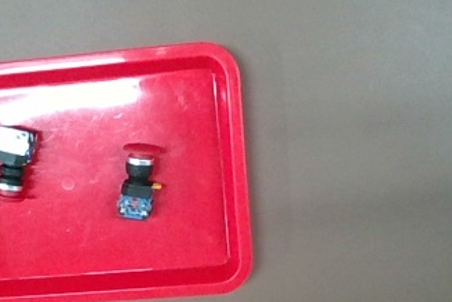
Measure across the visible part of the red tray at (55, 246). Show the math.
True span ≈ 26.3 cm
Opposite edges: (77, 55), (98, 300)
Span in pixels = sqrt((98 - 77)^2 + (300 - 55)^2) = 246 px
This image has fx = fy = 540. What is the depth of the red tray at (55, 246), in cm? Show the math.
Distance = focal length * true span / span in pixels = 540 * 26.3 / 246 = 57.7 cm
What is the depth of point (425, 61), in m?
0.554
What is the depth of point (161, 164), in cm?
58.8
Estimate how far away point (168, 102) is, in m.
0.573
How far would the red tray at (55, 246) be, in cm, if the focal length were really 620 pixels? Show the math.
Distance = focal length * true span / span in pixels = 620 * 26.3 / 246 = 66.3 cm
